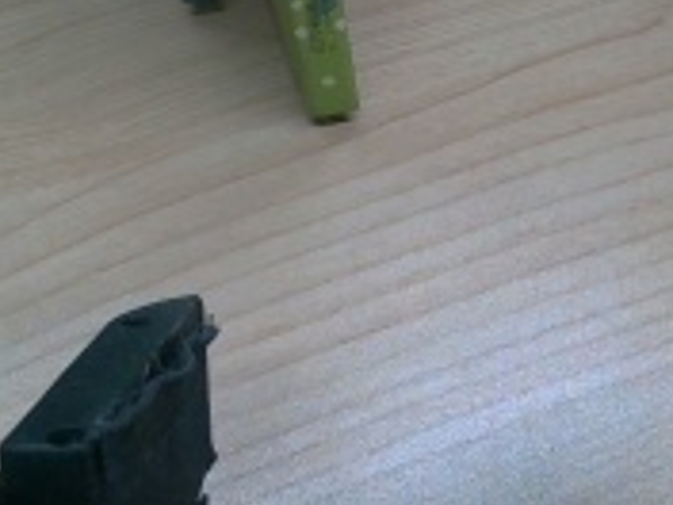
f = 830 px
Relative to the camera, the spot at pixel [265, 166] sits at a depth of 16.3cm.
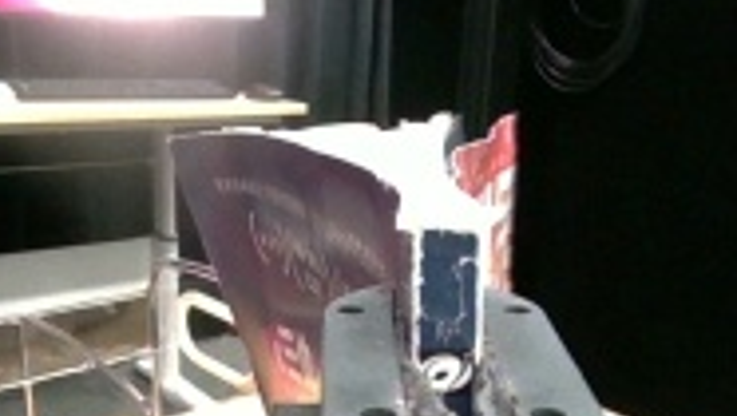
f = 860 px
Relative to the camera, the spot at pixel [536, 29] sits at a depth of 170.1cm.
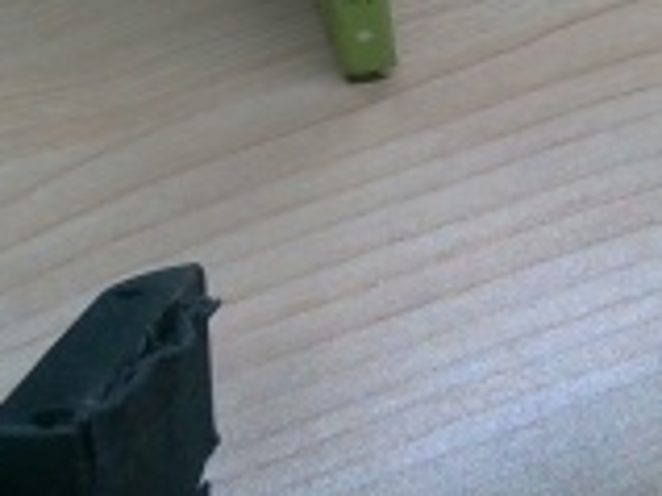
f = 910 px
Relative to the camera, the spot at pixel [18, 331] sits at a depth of 13.8cm.
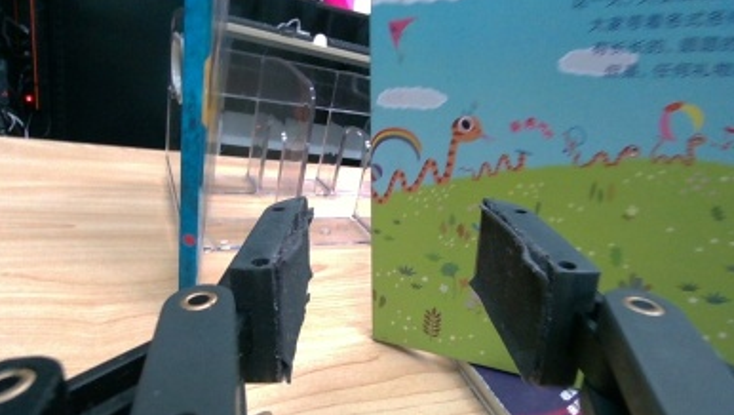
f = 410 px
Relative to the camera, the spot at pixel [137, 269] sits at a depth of 25.1cm.
